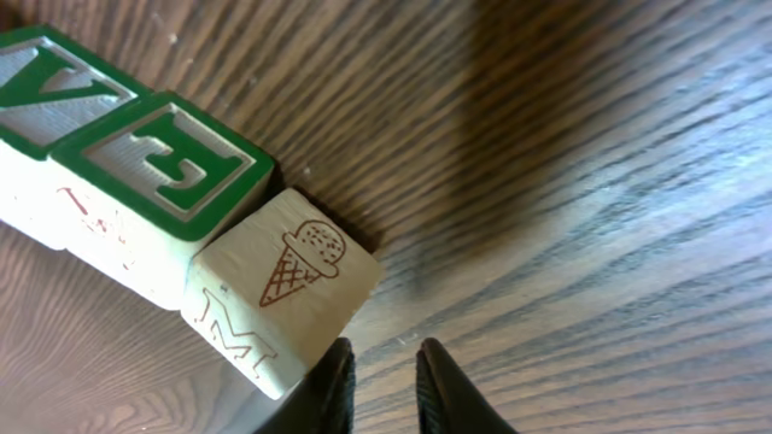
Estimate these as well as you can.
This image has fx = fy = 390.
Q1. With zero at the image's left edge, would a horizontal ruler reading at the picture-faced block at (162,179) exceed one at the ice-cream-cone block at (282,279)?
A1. no

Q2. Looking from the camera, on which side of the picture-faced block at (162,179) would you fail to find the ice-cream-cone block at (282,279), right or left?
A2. left

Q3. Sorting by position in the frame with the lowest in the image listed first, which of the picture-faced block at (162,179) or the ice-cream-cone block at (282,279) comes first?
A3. the ice-cream-cone block

